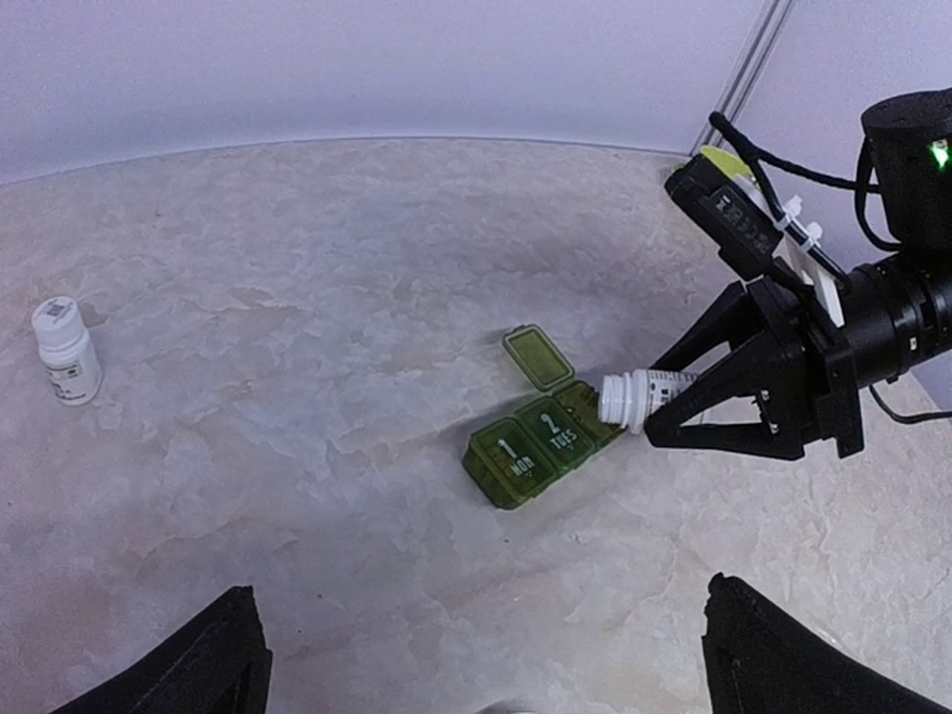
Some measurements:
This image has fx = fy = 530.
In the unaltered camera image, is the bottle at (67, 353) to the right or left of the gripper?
Left.

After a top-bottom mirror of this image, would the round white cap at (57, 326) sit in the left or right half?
Left.

